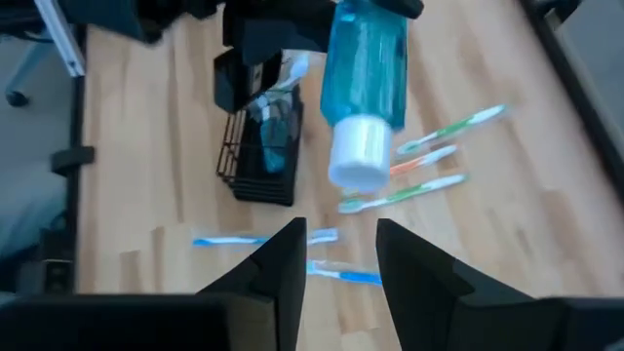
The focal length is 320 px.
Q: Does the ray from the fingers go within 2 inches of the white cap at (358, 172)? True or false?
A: true
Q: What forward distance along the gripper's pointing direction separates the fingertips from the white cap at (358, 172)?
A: 0.3 inches
